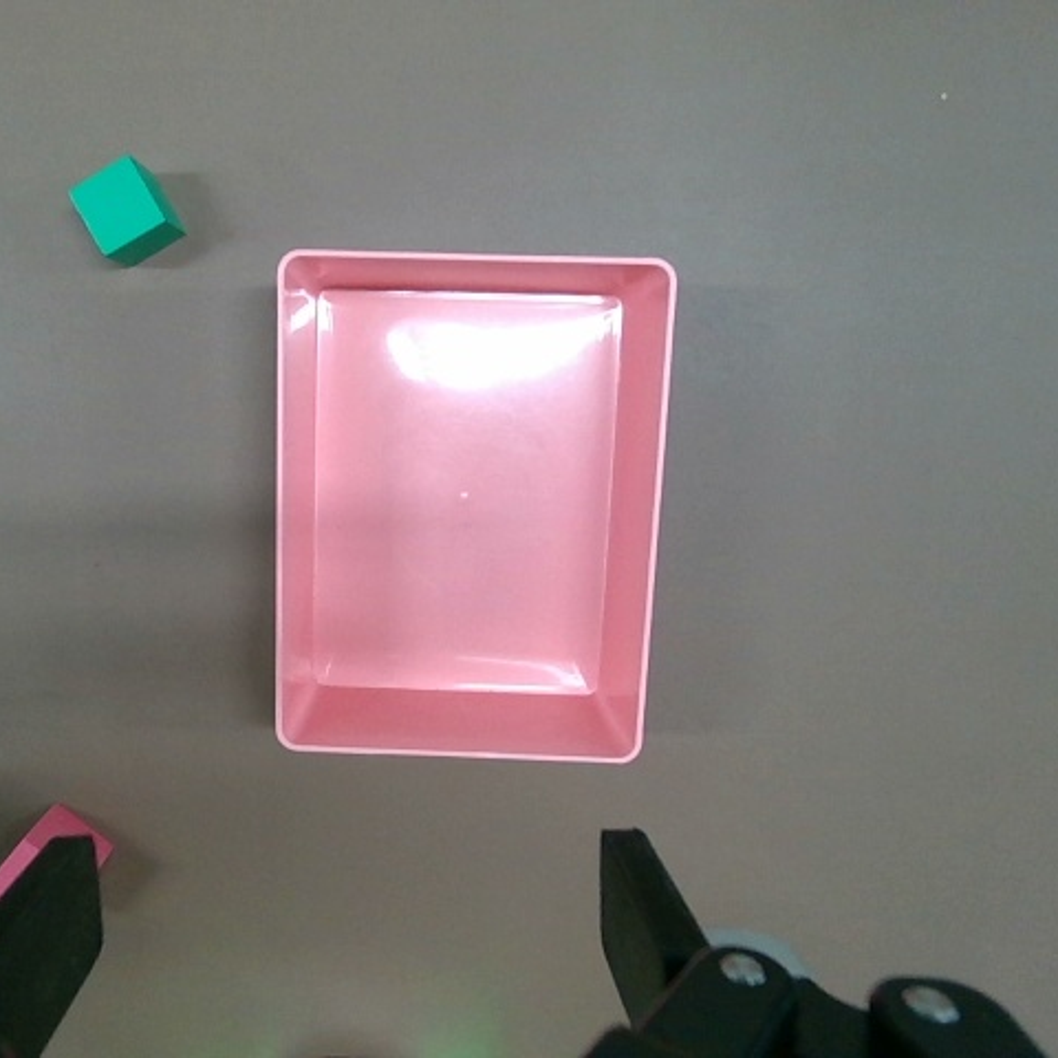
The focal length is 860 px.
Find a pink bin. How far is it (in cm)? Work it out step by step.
Pixel: (472, 402)
Edge pixels: (465, 755), (477, 255)
Size in pixels = √((477 - 465)² + (755 - 255)²) = 500 px
True size ≈ 32.7 cm
Depth = focal length × true size / size in pixels = 860 × 32.7 / 500 = 56.2 cm
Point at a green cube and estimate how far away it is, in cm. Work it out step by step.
Pixel: (124, 208)
Edge pixels: (92, 233), (162, 191)
Size in pixels = √((162 - 92)² + (233 - 191)²) = 82 px
True size ≈ 5.4 cm
Depth = focal length × true size / size in pixels = 860 × 5.4 / 82 = 56.6 cm
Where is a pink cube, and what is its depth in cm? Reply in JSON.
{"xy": [65, 816], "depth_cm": 67.7}
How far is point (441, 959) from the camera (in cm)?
69.7
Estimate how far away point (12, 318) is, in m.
0.623
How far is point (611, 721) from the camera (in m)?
0.605
